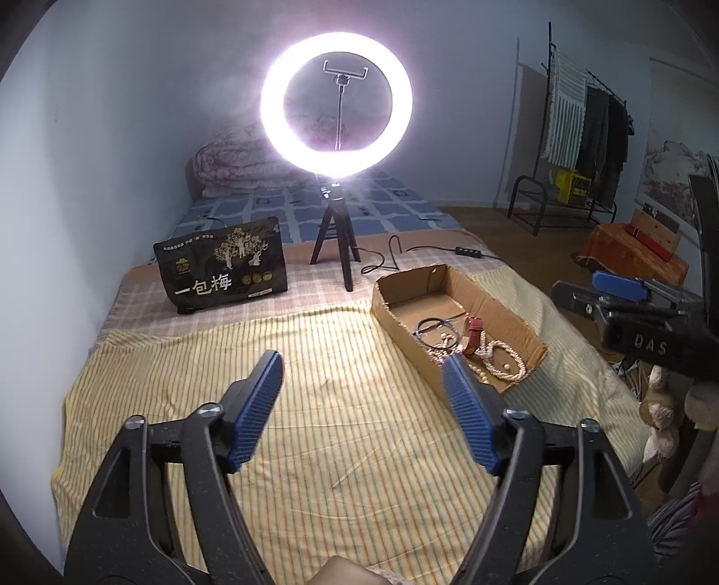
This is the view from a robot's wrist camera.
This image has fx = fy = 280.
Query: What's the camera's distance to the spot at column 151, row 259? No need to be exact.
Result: 26 inches
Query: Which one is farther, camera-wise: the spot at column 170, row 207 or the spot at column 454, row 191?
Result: the spot at column 454, row 191
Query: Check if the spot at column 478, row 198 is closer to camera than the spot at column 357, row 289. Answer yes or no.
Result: no
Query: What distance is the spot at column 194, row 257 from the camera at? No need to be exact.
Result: 17 inches
